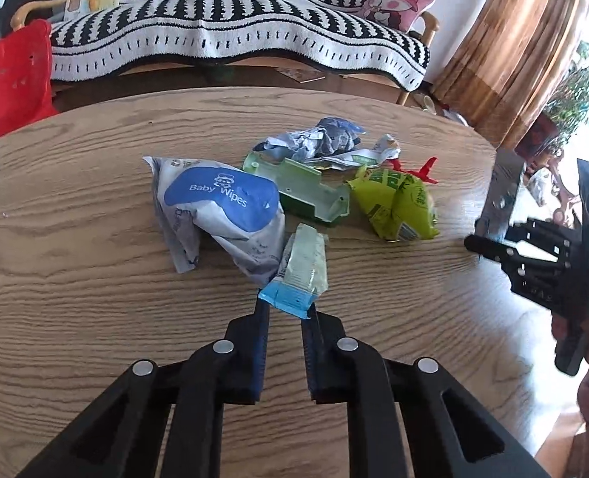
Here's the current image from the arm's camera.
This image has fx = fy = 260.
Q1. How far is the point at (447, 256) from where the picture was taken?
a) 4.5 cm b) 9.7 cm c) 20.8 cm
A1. c) 20.8 cm

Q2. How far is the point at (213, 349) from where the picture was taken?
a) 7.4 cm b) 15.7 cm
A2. a) 7.4 cm

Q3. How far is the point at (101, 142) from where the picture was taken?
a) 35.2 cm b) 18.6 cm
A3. b) 18.6 cm

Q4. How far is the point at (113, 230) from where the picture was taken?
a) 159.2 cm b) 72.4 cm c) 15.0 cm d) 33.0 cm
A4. c) 15.0 cm

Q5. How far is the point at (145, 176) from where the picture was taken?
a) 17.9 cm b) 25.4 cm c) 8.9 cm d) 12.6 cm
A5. a) 17.9 cm

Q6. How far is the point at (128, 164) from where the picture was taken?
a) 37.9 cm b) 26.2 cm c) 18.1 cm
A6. c) 18.1 cm

